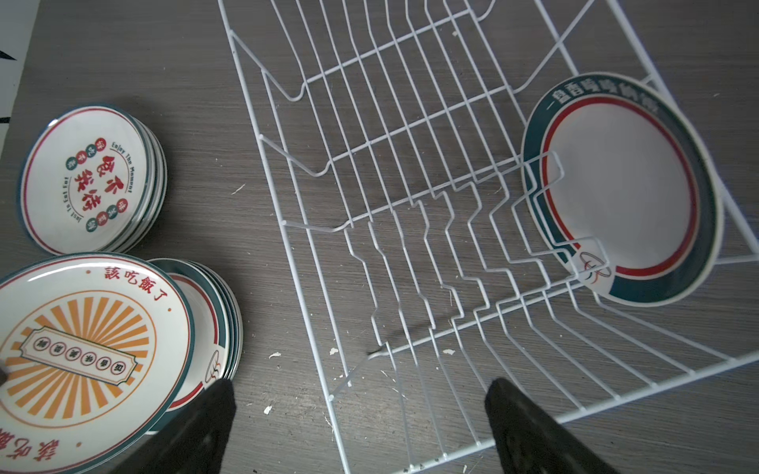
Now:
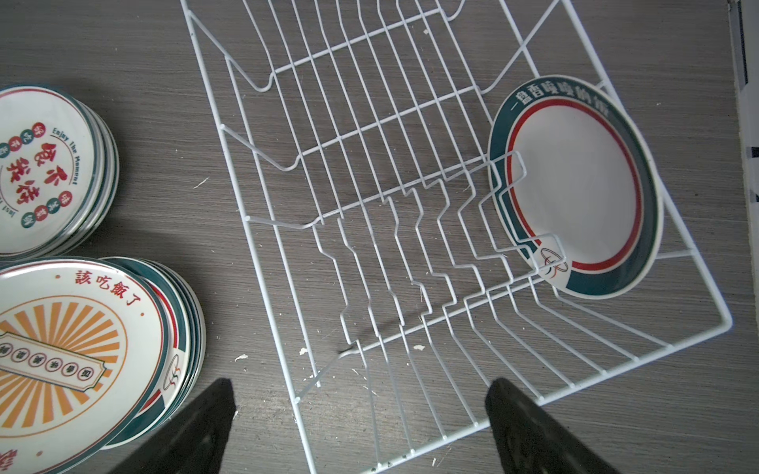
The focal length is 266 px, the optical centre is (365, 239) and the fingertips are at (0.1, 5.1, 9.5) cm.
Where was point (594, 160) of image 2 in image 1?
[641, 160]
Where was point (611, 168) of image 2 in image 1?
[661, 167]
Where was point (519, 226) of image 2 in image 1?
[556, 229]
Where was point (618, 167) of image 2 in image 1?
[668, 166]
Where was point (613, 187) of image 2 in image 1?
[664, 188]
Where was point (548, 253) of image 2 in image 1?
[588, 257]
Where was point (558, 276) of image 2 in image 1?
[600, 281]
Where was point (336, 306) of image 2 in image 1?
[365, 308]
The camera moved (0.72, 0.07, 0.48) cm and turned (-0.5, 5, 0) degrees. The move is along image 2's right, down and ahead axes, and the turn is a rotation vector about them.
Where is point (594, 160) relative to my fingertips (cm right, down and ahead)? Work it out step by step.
Match in image 1: (641, 160)
Lens distortion: small
Without the rotation = (641, 160) rotated by (0.5, -5, 0) degrees = (597, 164)
Parallax in y = 164 - 160 = 4 px, too small to triangulate
Depth by eye ≈ 19.6 cm
Right of the camera ≈ 17.0 cm
Down from the camera ≈ -5.4 cm
From the fingertips = (right, down, depth) - fingertips = (17.0, -5.4, 19.6) - (0.1, 5.1, 9.5) = (16.9, -10.5, 10.1) cm
Between the fingers? no
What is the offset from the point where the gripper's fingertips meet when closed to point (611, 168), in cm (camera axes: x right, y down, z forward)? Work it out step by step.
Match in image 1: (661, 167)
Lens distortion: small
Without the rotation = (661, 167) rotated by (0.5, -5, 0) degrees = (614, 171)
Parallax in x = 614 - 611 = 3 px, too small to triangulate
Depth by eye ≈ 18.5 cm
Right of the camera ≈ 17.2 cm
Down from the camera ≈ -4.6 cm
From the fingertips = (right, down, depth) - fingertips = (17.2, -4.6, 18.5) - (0.1, 5.1, 9.5) = (17.1, -9.7, 9.0) cm
Between the fingers? no
